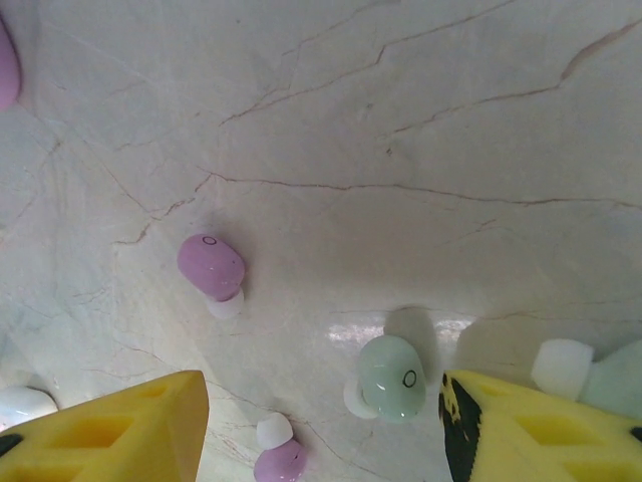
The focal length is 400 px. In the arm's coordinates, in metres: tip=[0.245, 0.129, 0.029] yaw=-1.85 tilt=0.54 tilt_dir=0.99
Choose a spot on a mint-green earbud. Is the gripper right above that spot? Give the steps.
Mint-green earbud: pixel (391, 384)
Where the gripper would land: (354, 354)
Gap right in the picture ≈ 0.012 m
Gap up in the picture ≈ -0.003 m
Picture right, in the arm's axes = (cos(yaw), sin(yaw)) = (cos(-1.85), sin(-1.85)) = (-0.276, -0.961)
Picture up, in the arm's axes = (-sin(yaw), cos(yaw)) = (0.961, -0.276)
Move = gap right * picture right + gap up * picture up = 0.012 * (-0.276, -0.961) + (-0.003) * (0.961, -0.276) = (-0.006, -0.011) m
New position = tip + move = (0.245, 0.129) + (-0.006, -0.011) = (0.239, 0.118) m
Distance to move = sqrt((-0.006)^2 + (-0.011)^2) = 0.013 m
Lined up (within 0.02 m)? 0.013 < 0.02, so yes
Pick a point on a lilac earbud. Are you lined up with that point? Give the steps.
Lilac earbud: pixel (213, 266)
Where the gripper would land: (354, 354)
Gap right in the picture ≈ -0.041 m
Gap up in the picture ≈ 0.020 m
Picture right, in the arm's axes = (cos(yaw), sin(yaw)) = (cos(-1.85), sin(-1.85)) = (-0.276, -0.961)
Picture up, in the arm's axes = (-sin(yaw), cos(yaw)) = (0.961, -0.276)
Move = gap right * picture right + gap up * picture up = -0.041 * (-0.276, -0.961) + 0.020 * (0.961, -0.276) = (0.031, 0.034) m
New position = tip + move = (0.245, 0.129) + (0.031, 0.034) = (0.276, 0.163) m
Distance to move = sqrt(0.031^2 + 0.034^2) = 0.046 m
Lined up (within 0.02 m)? 0.046 >= 0.02, so no
